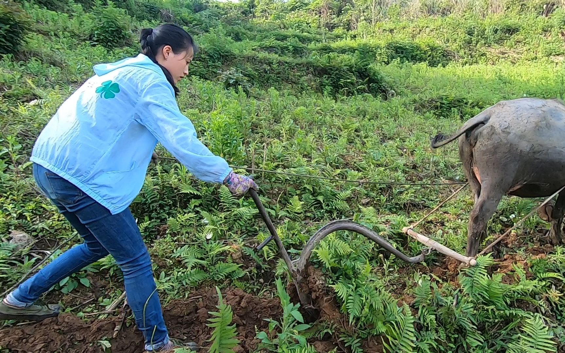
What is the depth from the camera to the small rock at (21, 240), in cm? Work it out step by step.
Opposite edges: (11, 232), (31, 242)
Actual size parallel to the image plane ≈ 19.0 cm
Size in the image = √((31 − 11)² + (242 − 232)²) = 22 px
Focal length ≈ 360 px
Depth = focal length × actual size ÷ size in the image = 360 × 19.0 ÷ 22 = 310.9 cm
